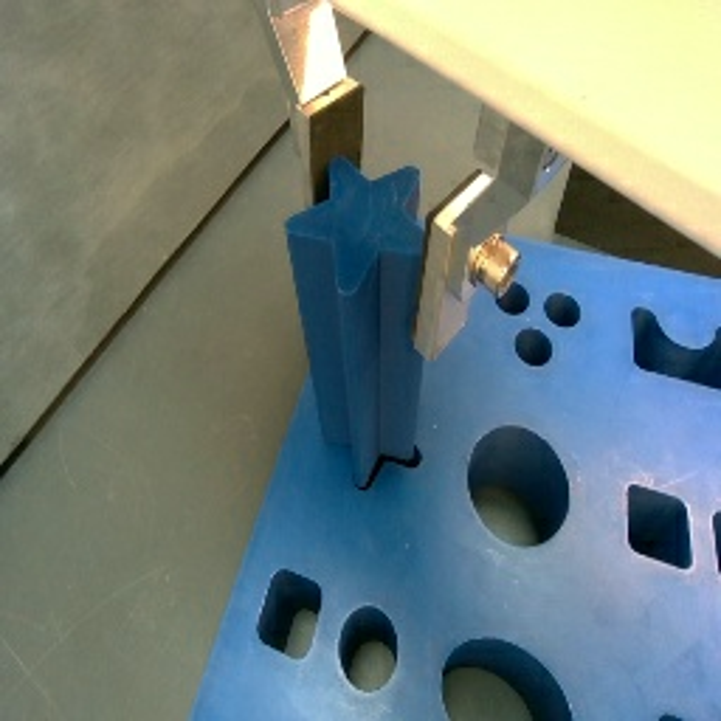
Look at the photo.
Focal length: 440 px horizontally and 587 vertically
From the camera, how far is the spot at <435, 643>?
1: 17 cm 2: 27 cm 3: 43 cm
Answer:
1
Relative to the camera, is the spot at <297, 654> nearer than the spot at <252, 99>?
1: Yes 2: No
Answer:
1
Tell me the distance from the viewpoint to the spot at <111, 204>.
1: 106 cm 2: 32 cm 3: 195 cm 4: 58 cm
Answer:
2
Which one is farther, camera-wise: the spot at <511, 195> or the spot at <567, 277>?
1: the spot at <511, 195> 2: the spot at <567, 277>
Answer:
2
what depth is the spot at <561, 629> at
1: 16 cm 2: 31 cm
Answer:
1
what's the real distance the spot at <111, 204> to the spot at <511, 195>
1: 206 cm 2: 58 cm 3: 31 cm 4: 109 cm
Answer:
3
